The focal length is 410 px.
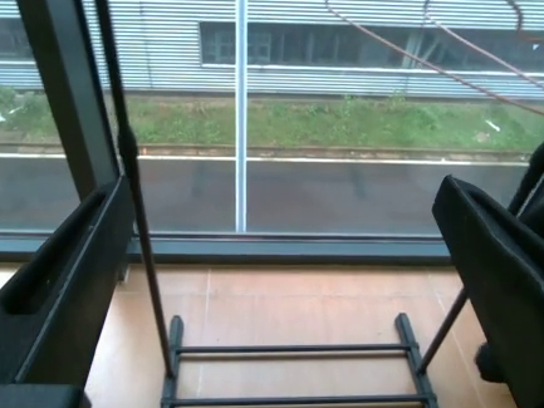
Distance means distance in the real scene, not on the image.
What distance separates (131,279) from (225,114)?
675 mm

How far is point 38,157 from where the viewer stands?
1.419m

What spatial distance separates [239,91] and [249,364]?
0.850m

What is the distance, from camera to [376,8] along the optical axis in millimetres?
1137

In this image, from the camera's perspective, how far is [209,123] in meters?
1.369

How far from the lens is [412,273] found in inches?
60.74

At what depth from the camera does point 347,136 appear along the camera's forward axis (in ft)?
4.645

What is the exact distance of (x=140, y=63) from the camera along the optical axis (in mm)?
1222

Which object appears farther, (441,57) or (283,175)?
(283,175)

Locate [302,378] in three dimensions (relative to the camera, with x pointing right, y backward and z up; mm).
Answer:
(88, -1214, -520)

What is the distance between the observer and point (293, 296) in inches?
56.19

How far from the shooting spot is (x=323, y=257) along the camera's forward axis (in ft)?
5.084

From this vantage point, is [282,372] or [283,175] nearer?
[282,372]

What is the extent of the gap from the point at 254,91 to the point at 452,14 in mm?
601

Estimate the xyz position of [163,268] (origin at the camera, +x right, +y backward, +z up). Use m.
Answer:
(-0.401, -1.495, -0.236)

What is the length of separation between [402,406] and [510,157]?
952mm

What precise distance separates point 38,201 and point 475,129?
1.626m

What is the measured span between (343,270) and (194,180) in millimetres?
651

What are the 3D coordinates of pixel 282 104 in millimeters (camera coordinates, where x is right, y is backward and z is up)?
(31, -1334, 322)

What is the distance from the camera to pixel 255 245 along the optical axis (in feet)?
5.131
